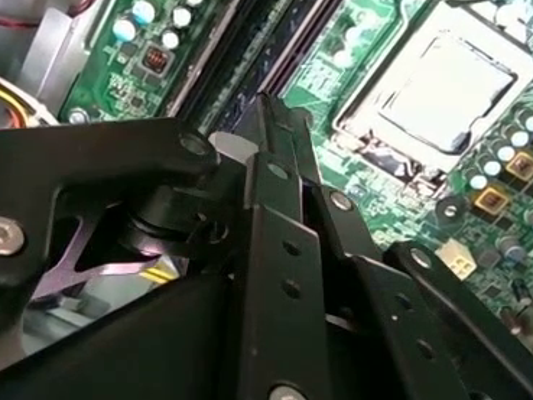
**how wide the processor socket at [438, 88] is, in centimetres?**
Around 6.5cm, I'd say.

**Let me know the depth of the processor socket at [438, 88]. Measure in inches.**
Roughly 8.1in from the viewpoint.

